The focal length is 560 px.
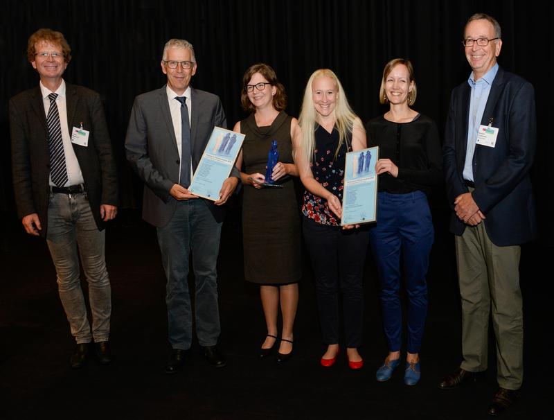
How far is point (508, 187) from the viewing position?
2.40 metres

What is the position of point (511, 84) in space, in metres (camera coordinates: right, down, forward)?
(1.01, -0.54, 2.41)

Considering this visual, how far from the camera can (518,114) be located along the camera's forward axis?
238 cm

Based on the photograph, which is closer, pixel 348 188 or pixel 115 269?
pixel 348 188

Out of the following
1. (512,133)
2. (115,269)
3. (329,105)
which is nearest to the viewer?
(512,133)

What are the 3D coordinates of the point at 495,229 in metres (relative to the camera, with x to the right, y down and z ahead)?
(0.98, 0.09, 2.50)

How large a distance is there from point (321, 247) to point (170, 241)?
0.80m

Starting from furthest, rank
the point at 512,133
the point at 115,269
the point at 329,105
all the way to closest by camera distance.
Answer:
1. the point at 115,269
2. the point at 329,105
3. the point at 512,133

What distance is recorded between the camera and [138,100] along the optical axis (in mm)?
2945

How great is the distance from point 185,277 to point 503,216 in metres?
1.66

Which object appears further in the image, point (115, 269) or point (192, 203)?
point (115, 269)

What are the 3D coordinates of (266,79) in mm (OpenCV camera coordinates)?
(-57, -691, 2955)

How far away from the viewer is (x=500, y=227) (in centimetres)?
249

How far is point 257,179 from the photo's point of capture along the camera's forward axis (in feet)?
9.50

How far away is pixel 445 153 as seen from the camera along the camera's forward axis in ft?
8.80

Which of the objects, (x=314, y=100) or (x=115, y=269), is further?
(x=115, y=269)

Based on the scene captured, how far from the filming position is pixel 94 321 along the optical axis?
327 centimetres

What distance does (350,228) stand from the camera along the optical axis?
9.02 feet

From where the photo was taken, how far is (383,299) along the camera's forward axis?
2873 mm

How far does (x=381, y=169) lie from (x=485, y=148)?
46 cm

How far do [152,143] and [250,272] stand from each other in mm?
894

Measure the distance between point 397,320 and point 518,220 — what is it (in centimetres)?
80

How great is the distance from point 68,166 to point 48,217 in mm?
299
